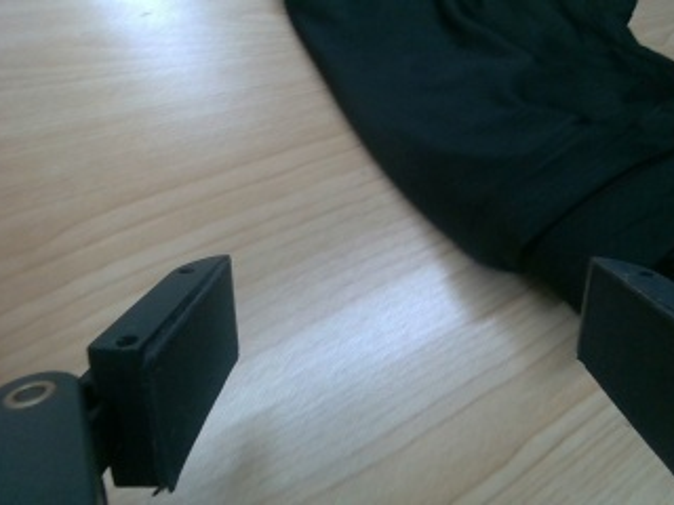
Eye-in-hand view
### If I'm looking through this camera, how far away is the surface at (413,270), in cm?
About 16.4cm.

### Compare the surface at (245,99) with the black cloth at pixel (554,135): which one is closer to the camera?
Closer: the black cloth at pixel (554,135)

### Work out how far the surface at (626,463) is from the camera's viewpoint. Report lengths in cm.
12.9cm or so.

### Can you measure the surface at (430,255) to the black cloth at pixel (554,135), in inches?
About 2.5in.

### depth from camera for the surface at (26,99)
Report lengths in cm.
Estimated at 20.1cm.

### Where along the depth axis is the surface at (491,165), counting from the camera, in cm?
Approximately 16.1cm.

